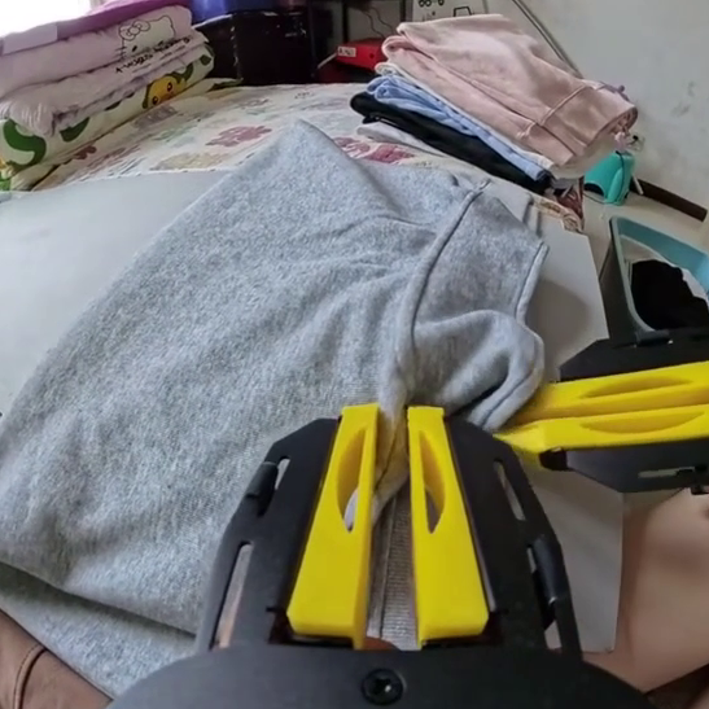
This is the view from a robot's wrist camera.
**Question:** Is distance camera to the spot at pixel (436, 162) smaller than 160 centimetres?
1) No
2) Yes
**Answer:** 2

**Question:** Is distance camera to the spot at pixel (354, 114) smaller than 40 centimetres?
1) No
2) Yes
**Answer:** 1

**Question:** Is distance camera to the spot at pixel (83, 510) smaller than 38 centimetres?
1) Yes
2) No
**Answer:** 1

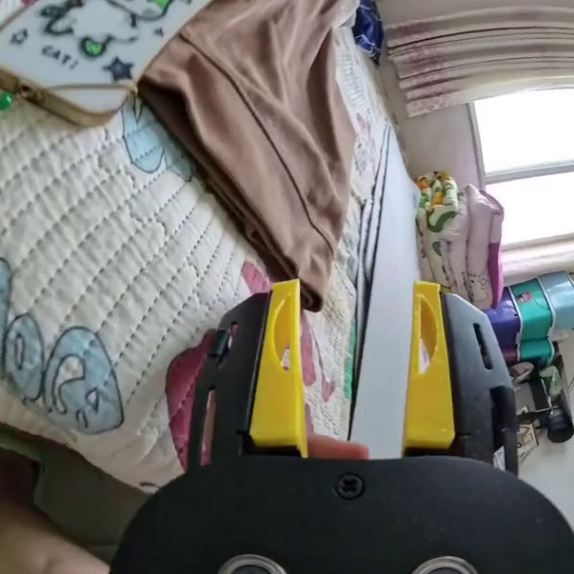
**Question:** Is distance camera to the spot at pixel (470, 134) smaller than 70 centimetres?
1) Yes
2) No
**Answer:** 2

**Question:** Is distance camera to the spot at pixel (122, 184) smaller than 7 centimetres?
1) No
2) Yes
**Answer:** 1

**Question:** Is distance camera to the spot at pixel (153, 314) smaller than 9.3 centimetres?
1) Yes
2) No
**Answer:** 2

